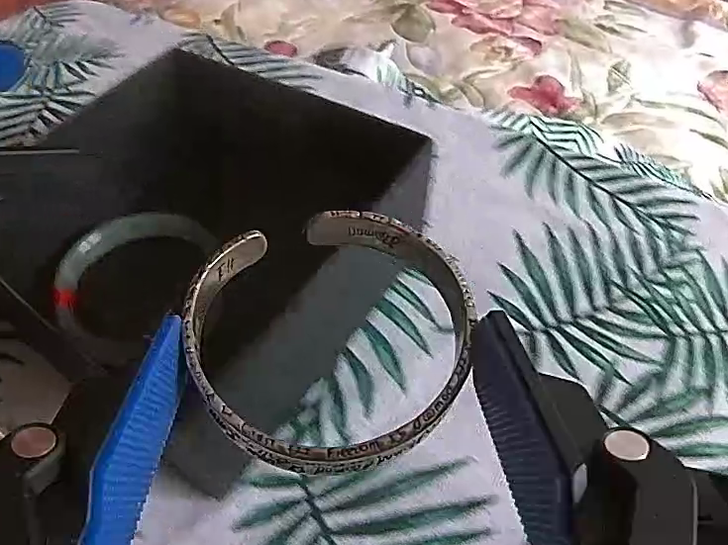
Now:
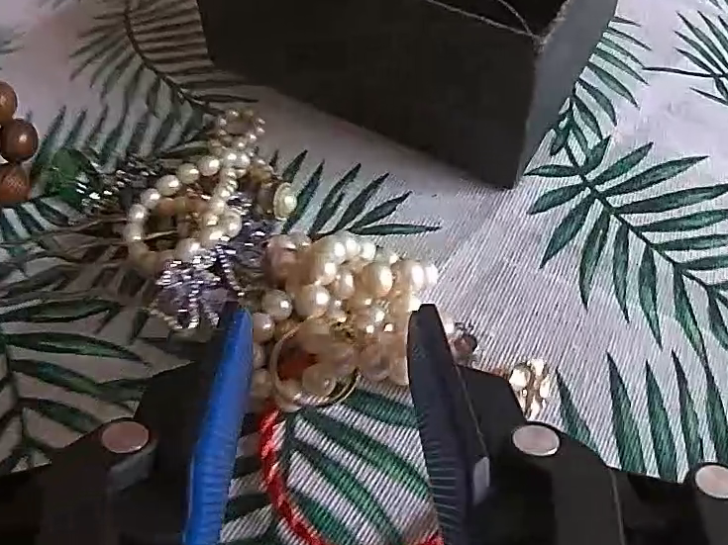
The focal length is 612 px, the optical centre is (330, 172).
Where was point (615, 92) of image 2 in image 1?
[383, 368]
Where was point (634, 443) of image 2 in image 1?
out of view
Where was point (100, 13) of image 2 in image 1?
out of view
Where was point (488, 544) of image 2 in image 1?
on the gripper
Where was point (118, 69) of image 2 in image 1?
out of view
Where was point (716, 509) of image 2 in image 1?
on the gripper
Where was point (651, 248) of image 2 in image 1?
out of view
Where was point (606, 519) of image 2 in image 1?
on the gripper
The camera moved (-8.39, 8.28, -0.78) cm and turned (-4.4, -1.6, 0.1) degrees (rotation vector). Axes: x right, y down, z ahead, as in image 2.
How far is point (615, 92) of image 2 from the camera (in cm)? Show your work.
Same point in image 1: (383, 368)
Lens distortion: too large to triangulate
Depth by eye ≈ 21.3 cm
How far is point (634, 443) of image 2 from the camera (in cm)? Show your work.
Same point in image 1: out of view, so can't triangulate
Depth by eye ≈ 12.4 cm
